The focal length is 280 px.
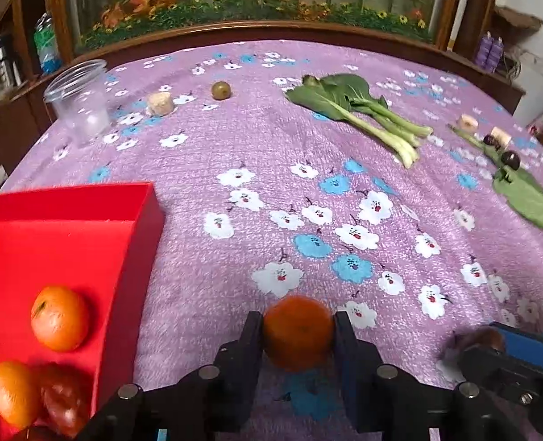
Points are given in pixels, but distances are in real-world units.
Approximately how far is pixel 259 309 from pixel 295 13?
125.1cm

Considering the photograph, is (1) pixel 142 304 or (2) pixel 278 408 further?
(1) pixel 142 304

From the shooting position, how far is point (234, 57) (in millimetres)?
425

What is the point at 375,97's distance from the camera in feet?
1.090

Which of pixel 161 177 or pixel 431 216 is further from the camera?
pixel 161 177

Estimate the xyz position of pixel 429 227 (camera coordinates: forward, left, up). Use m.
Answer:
(0.175, -0.113, -0.003)

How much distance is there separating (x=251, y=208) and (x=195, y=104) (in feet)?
0.636

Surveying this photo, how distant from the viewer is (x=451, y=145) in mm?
265

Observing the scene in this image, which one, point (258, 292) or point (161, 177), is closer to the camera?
point (258, 292)

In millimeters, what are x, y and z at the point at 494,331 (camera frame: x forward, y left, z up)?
(93, -109, -52)

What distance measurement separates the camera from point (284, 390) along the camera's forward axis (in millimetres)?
109

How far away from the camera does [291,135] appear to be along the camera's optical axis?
0.244m

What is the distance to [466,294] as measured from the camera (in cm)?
13.7

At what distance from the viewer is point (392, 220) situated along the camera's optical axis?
0.172 metres

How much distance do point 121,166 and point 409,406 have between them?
0.262 m

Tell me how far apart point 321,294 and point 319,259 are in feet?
0.075

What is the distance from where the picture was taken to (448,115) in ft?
1.075
